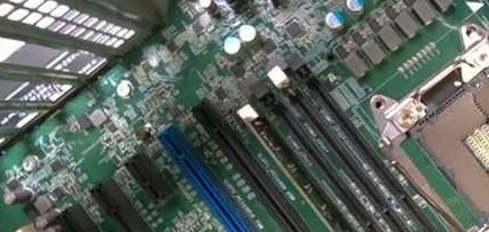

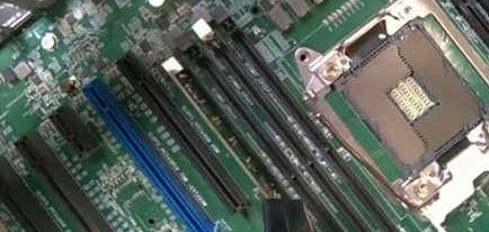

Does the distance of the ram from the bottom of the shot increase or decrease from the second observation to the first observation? Decrease.
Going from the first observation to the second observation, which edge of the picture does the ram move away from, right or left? Right.
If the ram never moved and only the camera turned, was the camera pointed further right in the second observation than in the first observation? Yes.
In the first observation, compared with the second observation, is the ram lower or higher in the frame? Lower.
